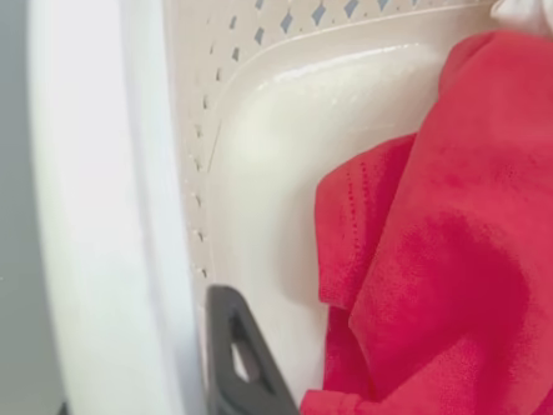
### What's the length of the vector from the spot at [4, 238] to the spot at [436, 0] (centimeters)? Tell me briefly.
Measured in 3D, the distance from the spot at [4, 238] to the spot at [436, 0] is 16.5 centimetres.

### What distance is there between the spot at [526, 68] and the spot at [310, 303] (centimeters)? Tell me briefly.
The real-world distance between the spot at [526, 68] and the spot at [310, 303] is approximately 9.4 centimetres.

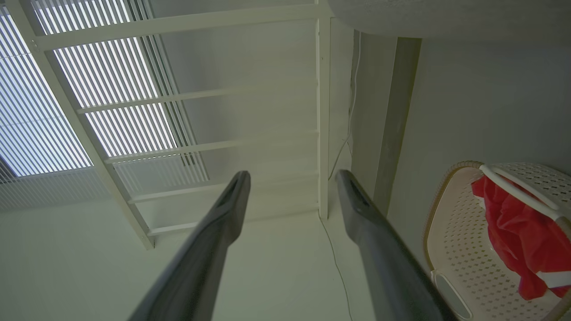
### What's the length of the vector from the spot at [142, 114] to the spot at [118, 266] (centimeters)? Tell me briefly.
Measured in 3D, the distance from the spot at [142, 114] to the spot at [118, 266] is 76.0 centimetres.

### What distance is there between the spot at [232, 233] and the spot at [180, 123] (centimeters)? Tell me briefly.
The real-world distance between the spot at [232, 233] and the spot at [180, 123] is approximately 89.3 centimetres.

